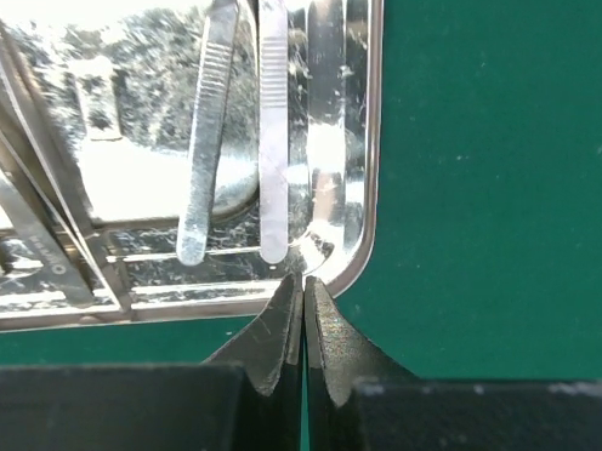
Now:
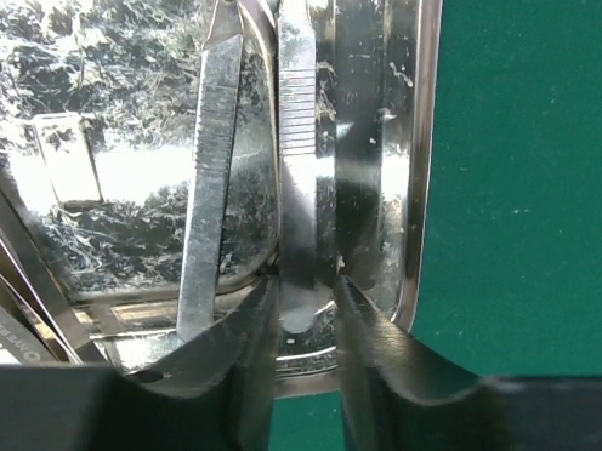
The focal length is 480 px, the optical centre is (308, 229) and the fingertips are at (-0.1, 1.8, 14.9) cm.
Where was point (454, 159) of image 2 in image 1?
[405, 110]
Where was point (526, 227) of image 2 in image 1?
[468, 172]
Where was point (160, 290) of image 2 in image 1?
[165, 217]
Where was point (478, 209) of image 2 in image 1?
[427, 154]
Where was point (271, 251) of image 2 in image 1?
[255, 186]
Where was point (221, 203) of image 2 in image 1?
[216, 140]
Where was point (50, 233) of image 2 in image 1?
[79, 163]
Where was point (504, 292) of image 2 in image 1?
[453, 229]
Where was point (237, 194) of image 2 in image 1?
[229, 135]
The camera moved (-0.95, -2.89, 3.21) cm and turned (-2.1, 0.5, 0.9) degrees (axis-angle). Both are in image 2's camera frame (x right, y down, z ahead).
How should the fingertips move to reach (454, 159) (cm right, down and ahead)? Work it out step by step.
In image 1: (405, 110)
Lens distortion: small
With the camera's turn undone = (405, 110) rotated by (2.1, -0.5, -0.9) degrees = (400, 90)
Parallax in y = 90 - 159 = -69 px
Pixels from centre = 90 - 229 = -139 px
Depth = (focal length × move down - pixels from centre × move ahead) / parallax = (480 × (-2.89) - (-139) × 3.21) / (-69) = (-1387.2 - (-446.19)) / (-69) = -941.01 / (-69) = 13.6 cm
Right of the camera = (x - centre x) × depth / focal length = (454 - 308) × 13.6 / 480 = 4.1 cm
Down from the camera = (y - centre y) × depth / focal length = (159 - 229) × 13.6 / 480 = -2.0 cm
Offset = (right, down, depth) - fingertips = (4.1, -2.0, 13.6) - (-0.1, 1.8, 14.9) = (4.2, -3.8, -1.3) cm
Between the fingers? no
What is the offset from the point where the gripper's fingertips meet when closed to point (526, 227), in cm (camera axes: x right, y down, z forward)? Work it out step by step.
In image 1: (468, 172)
Lens distortion: small
With the camera's turn undone = (468, 172) rotated by (2.1, -0.5, -0.9) degrees = (463, 152)
Parallax in y = 152 - 227 = -75 px
Pixels from centre = 152 - 229 = -77 px
Depth = (focal length × move down - pixels from centre × move ahead) / parallax = (480 × (-2.89) - (-77) × 3.21) / (-75) = (-1387.2 - (-247.17)) / (-75) = -1140.03 / (-75) = 15.2 cm
Right of the camera = (x - centre x) × depth / focal length = (526 - 308) × 15.2 / 480 = 6.9 cm
Down from the camera = (y - centre y) × depth / focal length = (227 - 229) × 15.2 / 480 = -0.1 cm
Offset = (right, down, depth) - fingertips = (6.9, -0.1, 15.2) - (-0.1, 1.8, 14.9) = (7.0, -1.9, 0.3) cm
Between the fingers? no
